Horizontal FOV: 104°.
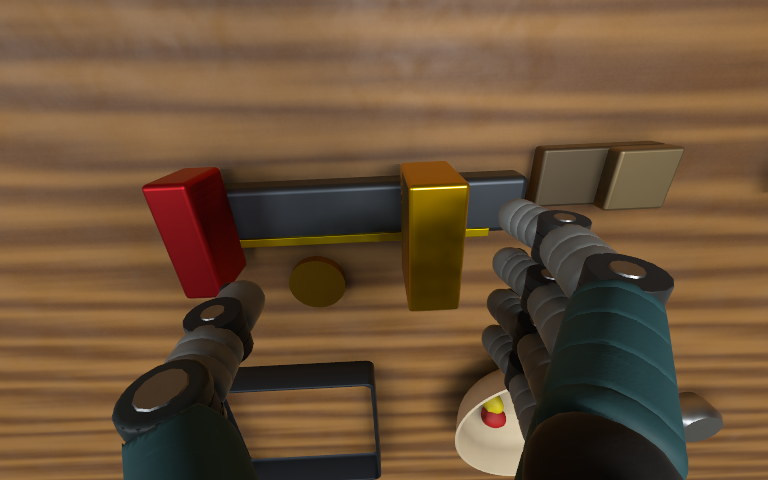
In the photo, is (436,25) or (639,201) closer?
(436,25)

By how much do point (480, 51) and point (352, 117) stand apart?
10.7 cm

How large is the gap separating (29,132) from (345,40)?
0.859ft

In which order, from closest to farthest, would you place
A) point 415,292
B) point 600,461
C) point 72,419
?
point 600,461 → point 415,292 → point 72,419

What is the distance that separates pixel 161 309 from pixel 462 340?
1.097 feet

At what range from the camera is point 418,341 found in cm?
35.4

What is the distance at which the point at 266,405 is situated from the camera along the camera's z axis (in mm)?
397

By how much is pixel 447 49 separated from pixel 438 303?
18.5 cm

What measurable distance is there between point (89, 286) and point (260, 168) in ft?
0.744

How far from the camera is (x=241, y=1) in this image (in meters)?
0.207

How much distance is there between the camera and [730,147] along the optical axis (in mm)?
262

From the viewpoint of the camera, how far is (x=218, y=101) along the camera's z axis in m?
0.234

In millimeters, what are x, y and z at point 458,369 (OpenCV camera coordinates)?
(93, 162, 377)

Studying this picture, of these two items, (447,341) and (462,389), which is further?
(462,389)

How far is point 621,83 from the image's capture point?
237mm

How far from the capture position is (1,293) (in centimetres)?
30.7

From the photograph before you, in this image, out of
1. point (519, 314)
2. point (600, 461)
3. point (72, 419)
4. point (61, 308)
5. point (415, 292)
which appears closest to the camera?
point (600, 461)

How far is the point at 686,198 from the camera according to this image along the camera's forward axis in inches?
11.11

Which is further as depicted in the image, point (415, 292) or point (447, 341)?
point (447, 341)

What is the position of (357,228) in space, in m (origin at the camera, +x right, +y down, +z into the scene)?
(-0.023, -0.010, 0.261)

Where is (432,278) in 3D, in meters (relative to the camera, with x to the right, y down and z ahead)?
(0.031, 0.025, 0.194)

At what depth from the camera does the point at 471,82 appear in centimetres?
23.3

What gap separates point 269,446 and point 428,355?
282mm
